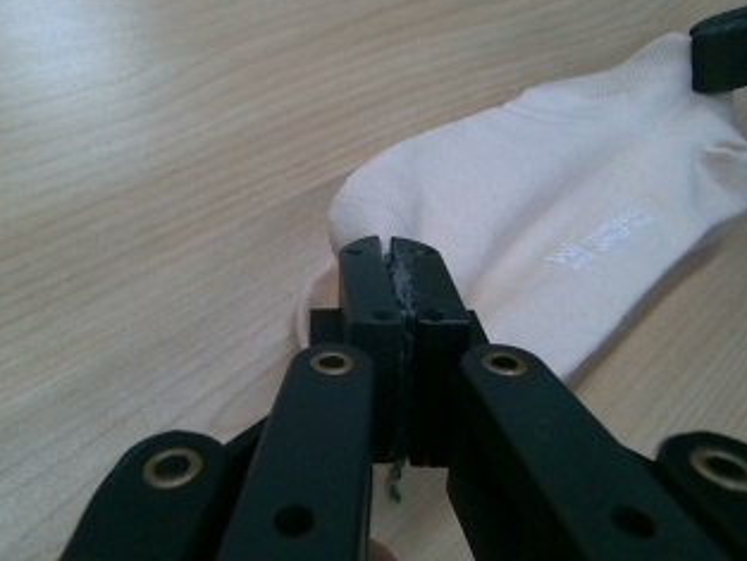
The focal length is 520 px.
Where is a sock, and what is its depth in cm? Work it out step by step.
Position in the image: (564, 189)
Opposite edges: (482, 112), (646, 288)
Span in pixels = √((646 - 482)² + (288 - 112)²) = 241 px
Physical span ≈ 7.9 cm
Distance = focal length × physical span / span in pixels = 520 × 7.9 / 241 = 17.0 cm
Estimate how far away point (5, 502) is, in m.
0.113
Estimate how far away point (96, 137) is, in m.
0.172
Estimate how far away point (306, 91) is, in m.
0.206
